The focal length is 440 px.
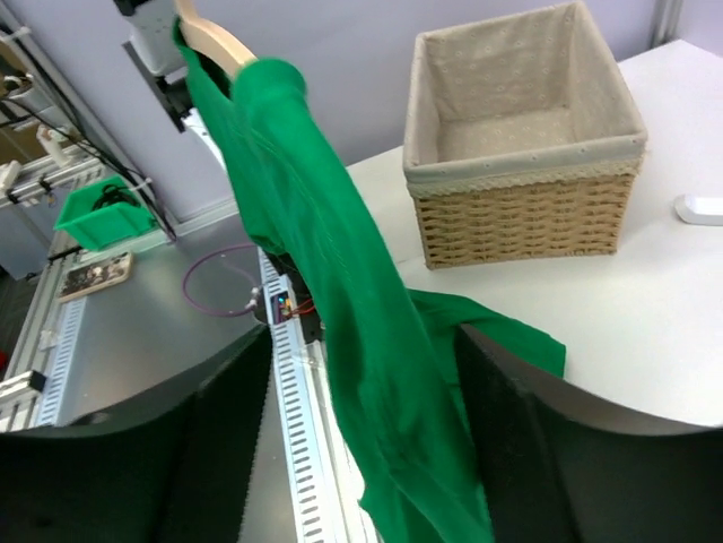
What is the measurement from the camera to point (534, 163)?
0.466 meters

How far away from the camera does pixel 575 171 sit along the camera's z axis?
0.468 metres

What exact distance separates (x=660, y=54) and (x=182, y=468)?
40.70 inches

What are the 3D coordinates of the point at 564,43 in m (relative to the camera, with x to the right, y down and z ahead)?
(0.307, -0.360, 0.678)

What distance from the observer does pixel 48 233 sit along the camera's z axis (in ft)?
7.657

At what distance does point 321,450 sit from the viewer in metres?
0.499

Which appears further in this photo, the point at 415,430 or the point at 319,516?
the point at 319,516

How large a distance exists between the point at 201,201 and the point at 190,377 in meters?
0.829

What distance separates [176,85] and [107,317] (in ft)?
1.334

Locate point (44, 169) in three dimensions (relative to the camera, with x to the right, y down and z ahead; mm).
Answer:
(-866, -289, 1178)

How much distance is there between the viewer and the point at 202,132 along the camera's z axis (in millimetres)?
586

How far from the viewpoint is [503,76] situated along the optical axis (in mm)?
736

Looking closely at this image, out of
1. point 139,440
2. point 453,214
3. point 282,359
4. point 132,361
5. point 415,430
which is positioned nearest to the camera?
point 139,440

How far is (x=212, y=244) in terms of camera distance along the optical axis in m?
0.799

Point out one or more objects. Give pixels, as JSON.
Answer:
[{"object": "t-shirt", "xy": [305, 214]}]

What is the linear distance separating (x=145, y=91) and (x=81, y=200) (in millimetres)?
355

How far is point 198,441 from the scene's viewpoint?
0.078 meters

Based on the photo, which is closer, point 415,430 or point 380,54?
point 415,430
